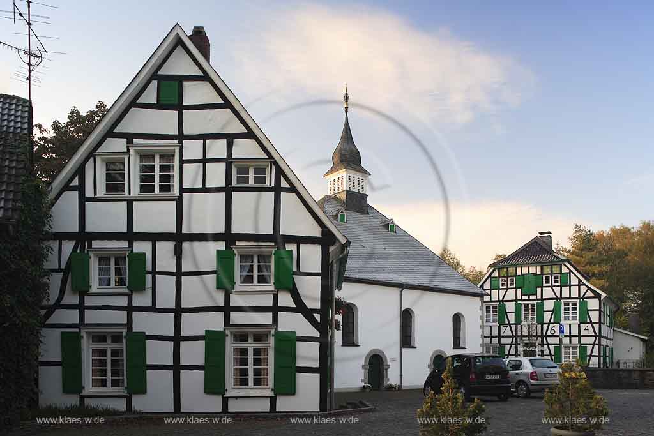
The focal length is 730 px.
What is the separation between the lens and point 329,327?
20984 mm

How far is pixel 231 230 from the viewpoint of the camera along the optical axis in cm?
2012

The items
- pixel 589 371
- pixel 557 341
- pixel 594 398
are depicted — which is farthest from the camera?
pixel 557 341

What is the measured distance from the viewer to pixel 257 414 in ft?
63.4

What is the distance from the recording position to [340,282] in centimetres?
2714

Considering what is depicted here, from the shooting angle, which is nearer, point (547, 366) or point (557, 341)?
point (547, 366)

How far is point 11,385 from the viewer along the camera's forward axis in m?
17.2

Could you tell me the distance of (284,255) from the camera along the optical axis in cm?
1995

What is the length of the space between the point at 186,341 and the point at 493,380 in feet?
34.1

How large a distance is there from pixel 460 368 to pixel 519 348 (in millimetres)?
28997

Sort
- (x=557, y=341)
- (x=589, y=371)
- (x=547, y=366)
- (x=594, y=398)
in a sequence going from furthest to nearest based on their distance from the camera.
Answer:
(x=557, y=341) → (x=589, y=371) → (x=547, y=366) → (x=594, y=398)

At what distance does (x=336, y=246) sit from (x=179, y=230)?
441 centimetres

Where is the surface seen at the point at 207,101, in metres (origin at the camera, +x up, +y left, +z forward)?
(3.27, 3.35, 20.53)

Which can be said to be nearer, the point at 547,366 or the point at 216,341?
the point at 216,341

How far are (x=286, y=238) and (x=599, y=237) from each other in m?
59.0

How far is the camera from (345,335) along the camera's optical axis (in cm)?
3384

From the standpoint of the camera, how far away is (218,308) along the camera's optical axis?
1981 centimetres

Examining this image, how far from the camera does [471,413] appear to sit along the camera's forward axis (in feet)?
34.7

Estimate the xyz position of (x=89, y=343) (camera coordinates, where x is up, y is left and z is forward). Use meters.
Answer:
(-3.42, 6.50, 19.91)

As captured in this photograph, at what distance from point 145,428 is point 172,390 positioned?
2.08 meters

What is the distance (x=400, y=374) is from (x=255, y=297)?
17208mm

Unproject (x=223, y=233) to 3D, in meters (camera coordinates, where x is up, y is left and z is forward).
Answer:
(-0.44, 2.85, 20.12)
